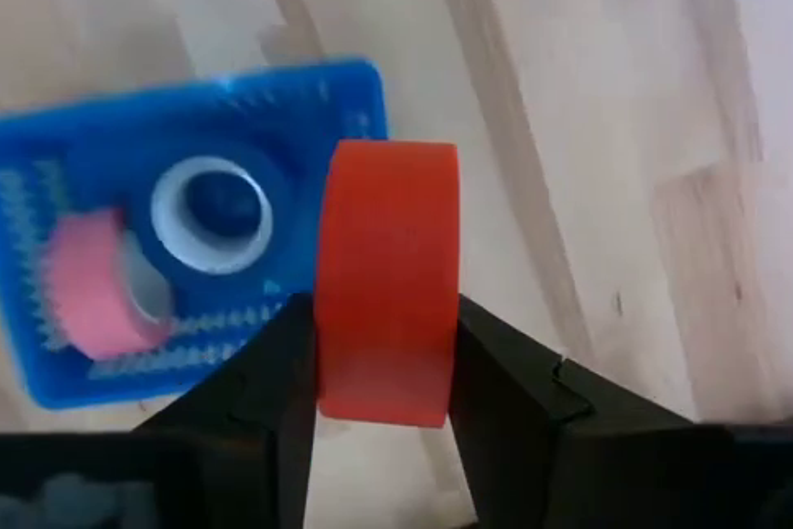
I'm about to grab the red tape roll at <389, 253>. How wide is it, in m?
about 0.023 metres
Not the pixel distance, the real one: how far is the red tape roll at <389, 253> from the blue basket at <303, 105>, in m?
about 0.151 metres
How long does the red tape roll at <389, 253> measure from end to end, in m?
about 0.052 metres
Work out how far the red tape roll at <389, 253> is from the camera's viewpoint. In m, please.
about 0.089 metres
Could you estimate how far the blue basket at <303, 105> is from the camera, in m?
about 0.227 metres
